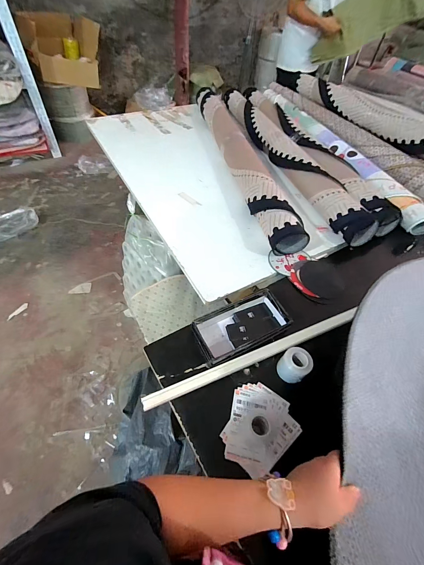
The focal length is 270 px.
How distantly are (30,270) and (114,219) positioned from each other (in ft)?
2.186

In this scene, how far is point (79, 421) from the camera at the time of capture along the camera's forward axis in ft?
3.727

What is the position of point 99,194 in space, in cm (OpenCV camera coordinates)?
(-88.7, -69.0, 206.8)

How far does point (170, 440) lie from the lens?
1.003 m

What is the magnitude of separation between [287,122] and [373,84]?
102.8 cm

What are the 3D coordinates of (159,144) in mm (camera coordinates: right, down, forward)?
(-235, -611, 1176)

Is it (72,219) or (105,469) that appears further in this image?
(72,219)

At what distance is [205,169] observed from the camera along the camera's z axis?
1.064 m

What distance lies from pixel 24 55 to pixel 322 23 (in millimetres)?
1967

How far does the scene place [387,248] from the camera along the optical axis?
0.906m

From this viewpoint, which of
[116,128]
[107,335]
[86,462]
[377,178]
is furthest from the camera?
[107,335]

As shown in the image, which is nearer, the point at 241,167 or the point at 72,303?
the point at 241,167

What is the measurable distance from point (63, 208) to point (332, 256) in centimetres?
187.2

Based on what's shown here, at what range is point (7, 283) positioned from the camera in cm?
150.0

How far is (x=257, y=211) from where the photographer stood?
86.4 centimetres

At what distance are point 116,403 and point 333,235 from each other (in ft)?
3.758

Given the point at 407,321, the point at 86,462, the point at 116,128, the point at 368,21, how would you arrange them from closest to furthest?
the point at 407,321
the point at 86,462
the point at 116,128
the point at 368,21

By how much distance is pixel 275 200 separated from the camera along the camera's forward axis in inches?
32.25

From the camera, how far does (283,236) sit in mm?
771

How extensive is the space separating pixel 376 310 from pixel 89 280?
1509 mm

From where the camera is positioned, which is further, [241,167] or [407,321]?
[241,167]

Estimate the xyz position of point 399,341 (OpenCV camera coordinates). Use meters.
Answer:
(0.336, 0.106, 0.495)

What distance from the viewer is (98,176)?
2.141 metres
